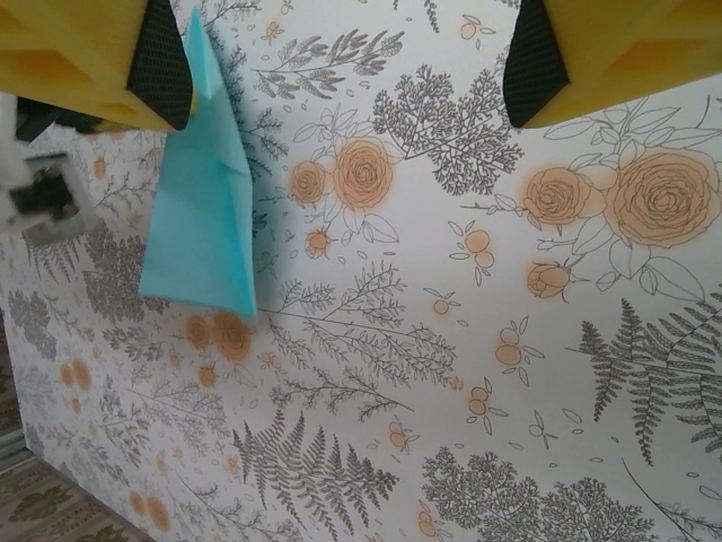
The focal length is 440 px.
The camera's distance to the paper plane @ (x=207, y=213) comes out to two hundred ninety-seven millimetres.
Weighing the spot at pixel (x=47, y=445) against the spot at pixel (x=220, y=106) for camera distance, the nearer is the spot at pixel (x=220, y=106).
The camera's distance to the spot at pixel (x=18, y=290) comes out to five hundred sixty-eight millimetres.
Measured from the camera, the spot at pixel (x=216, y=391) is three hundred seventy-three millimetres away.
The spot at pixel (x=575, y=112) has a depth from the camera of eighty-two millimetres.
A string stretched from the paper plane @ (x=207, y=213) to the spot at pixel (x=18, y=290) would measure four hundred forty millimetres.
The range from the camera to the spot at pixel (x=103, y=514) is five hundred seventy-six millimetres.
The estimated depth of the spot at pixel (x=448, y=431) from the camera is two hundred fifty-seven millimetres.
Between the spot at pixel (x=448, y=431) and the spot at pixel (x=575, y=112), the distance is two hundred fifteen millimetres.
